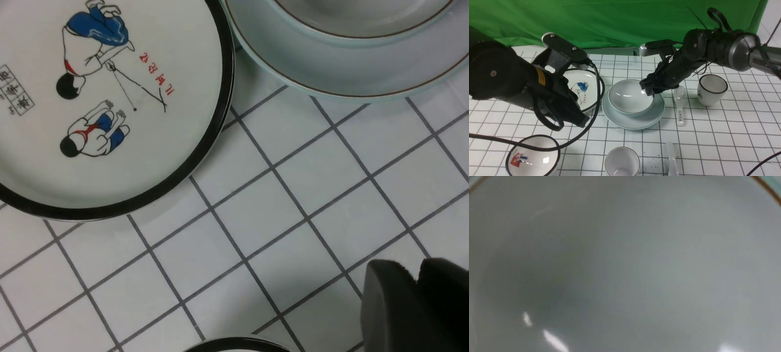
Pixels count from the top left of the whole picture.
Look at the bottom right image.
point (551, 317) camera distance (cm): 18.7
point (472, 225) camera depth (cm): 17.6
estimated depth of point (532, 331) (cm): 18.8
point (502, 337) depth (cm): 18.7
